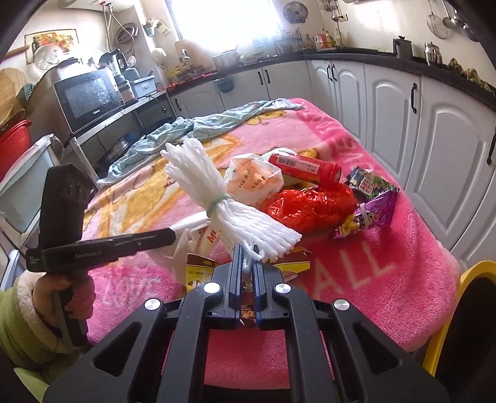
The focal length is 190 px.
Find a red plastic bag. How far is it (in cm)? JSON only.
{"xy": [307, 210], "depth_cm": 17.4}
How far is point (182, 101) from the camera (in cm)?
146.7
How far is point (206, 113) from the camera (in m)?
1.555
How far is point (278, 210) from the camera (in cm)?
17.7
